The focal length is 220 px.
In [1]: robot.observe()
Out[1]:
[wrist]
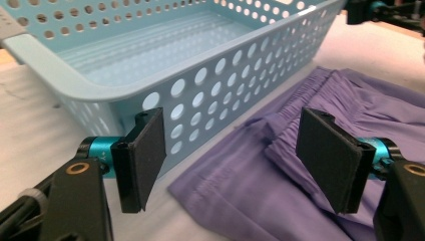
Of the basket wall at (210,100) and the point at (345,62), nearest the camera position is the basket wall at (210,100).
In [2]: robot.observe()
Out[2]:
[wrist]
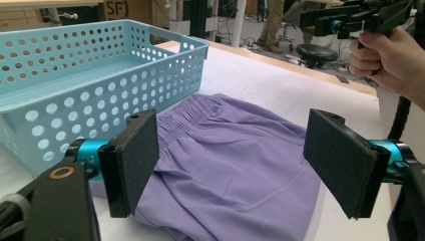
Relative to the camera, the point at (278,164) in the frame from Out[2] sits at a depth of 245 mm.
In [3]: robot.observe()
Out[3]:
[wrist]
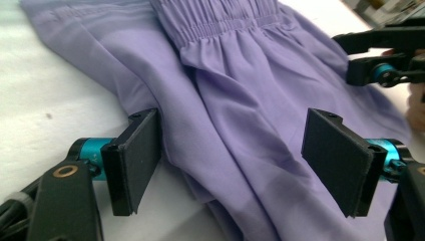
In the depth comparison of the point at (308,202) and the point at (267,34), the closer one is the point at (308,202).
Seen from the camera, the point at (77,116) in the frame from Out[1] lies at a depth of 150 mm.
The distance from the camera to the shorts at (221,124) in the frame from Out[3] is 99 mm.
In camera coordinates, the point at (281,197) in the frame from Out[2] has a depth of 207 mm.
